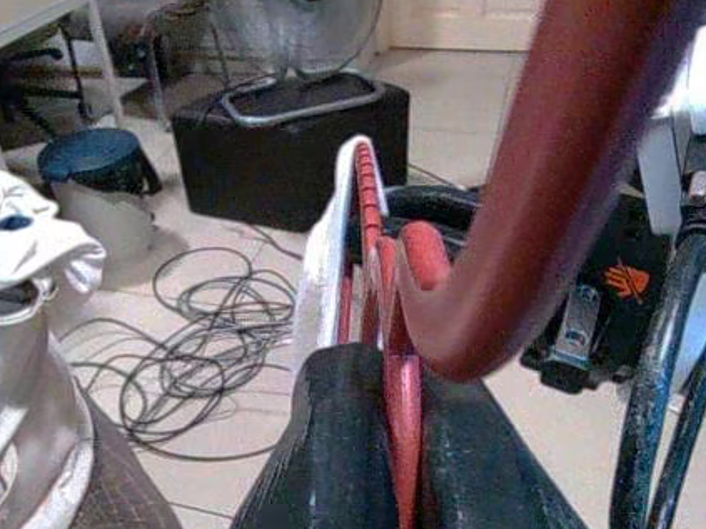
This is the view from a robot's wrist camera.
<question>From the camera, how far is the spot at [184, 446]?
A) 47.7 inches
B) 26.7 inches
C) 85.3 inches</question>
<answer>A</answer>
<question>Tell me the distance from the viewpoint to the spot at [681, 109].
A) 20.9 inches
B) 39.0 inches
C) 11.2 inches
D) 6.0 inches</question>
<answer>D</answer>
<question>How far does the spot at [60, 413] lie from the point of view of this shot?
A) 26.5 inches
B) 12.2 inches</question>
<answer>A</answer>
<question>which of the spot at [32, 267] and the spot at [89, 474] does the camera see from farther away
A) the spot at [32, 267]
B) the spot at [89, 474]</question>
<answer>B</answer>
